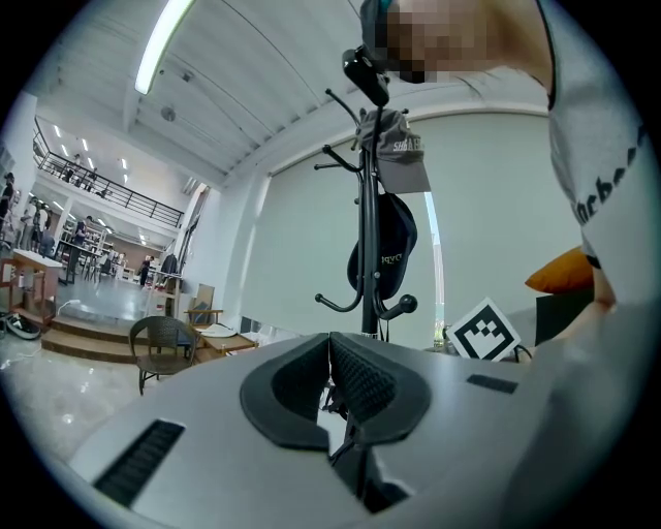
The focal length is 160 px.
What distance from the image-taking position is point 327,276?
3.625ft

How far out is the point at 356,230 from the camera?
107.6 cm

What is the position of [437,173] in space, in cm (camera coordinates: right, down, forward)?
(73.8, -60.2, 85.8)

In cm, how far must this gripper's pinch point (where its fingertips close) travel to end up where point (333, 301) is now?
95.3

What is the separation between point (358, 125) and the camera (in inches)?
14.95

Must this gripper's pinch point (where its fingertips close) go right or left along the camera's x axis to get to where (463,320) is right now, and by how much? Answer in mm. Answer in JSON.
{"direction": "right", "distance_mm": 145}

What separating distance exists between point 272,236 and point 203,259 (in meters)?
1.369

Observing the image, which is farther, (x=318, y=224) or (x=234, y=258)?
(x=234, y=258)

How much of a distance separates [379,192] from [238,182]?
251.5cm

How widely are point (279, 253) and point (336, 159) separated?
1215 mm

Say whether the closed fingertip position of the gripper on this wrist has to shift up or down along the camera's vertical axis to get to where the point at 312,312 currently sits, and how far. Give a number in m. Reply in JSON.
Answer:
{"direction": "down", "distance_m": 0.324}

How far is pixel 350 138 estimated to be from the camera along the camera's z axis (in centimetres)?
132.5

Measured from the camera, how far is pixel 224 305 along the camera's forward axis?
55.28 inches

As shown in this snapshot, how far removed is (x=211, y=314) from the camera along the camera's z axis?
4.474 ft

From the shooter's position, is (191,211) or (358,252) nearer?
(358,252)

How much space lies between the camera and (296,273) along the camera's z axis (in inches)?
49.48

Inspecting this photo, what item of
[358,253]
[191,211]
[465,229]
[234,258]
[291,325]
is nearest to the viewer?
[358,253]

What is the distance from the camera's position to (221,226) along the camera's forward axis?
1886 mm

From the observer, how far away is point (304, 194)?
57.83 inches

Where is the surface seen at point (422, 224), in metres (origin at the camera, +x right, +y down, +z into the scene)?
(0.566, -0.220, 0.851)

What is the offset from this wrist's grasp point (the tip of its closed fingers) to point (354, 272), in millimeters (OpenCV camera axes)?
(48, -28, 230)

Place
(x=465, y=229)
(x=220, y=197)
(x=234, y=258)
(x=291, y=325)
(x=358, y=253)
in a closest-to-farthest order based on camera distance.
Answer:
(x=358, y=253), (x=465, y=229), (x=291, y=325), (x=234, y=258), (x=220, y=197)

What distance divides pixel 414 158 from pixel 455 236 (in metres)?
0.697

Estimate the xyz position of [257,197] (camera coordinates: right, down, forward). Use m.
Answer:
(-0.914, -0.803, 1.803)

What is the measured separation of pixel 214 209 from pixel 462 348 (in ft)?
10.606

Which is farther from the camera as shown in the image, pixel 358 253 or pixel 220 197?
pixel 220 197

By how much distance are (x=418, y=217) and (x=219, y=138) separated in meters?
2.659
